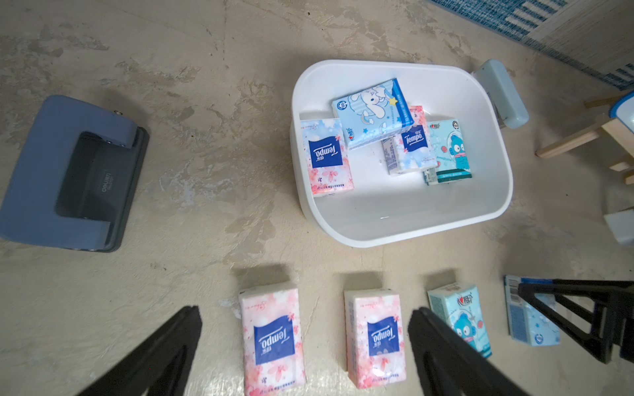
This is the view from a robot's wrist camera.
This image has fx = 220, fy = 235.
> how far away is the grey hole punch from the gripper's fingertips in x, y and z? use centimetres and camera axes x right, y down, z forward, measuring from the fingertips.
(-17.8, -6.7, 8.6)
